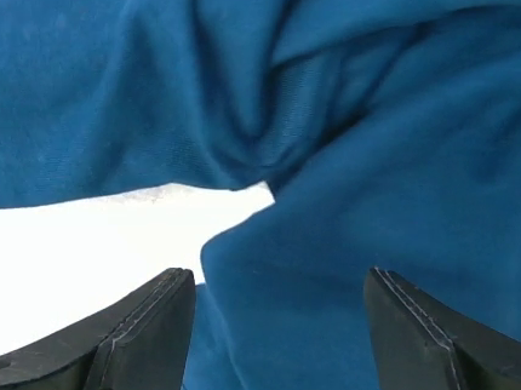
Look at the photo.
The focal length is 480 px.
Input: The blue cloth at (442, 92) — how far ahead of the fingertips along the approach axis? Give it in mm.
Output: It's 48 mm.
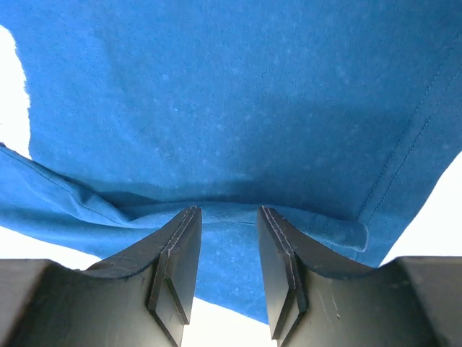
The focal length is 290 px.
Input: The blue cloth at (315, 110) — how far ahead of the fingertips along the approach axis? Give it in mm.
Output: It's 33 mm.
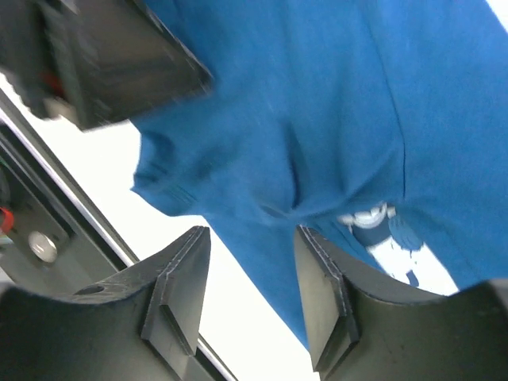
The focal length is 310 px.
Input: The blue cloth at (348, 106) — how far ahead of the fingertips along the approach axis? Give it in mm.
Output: It's 79 mm.
